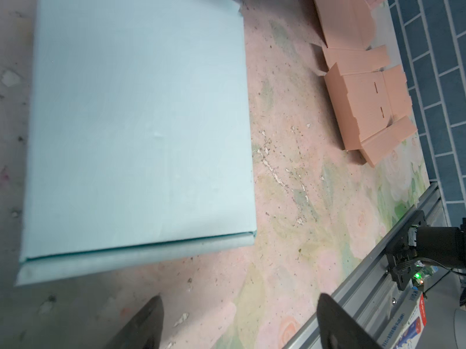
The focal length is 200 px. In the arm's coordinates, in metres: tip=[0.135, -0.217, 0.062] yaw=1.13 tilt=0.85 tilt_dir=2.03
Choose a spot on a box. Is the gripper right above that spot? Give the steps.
Box: pixel (139, 129)
Going straight down, the gripper lands at: (190, 279)
Error right in the picture ≈ -0.046 m
Error up in the picture ≈ 0.078 m
Picture right, in the arm's axes = (cos(yaw), sin(yaw)) = (cos(1.13), sin(1.13)) = (0.427, 0.904)
Picture up, in the arm's axes = (-sin(yaw), cos(yaw)) = (-0.904, 0.427)
Move = error right × picture right + error up × picture up = -0.046 × (0.427, 0.904) + 0.078 × (-0.904, 0.427) = (-0.090, -0.008) m
Target = tip + move = (0.135, -0.217) + (-0.090, -0.008) = (0.045, -0.225) m
Distance to move = √((-0.090)² + (-0.008)²) = 0.090 m
Lined up (within 0.02 m)? 0.090 ≥ 0.02, so no
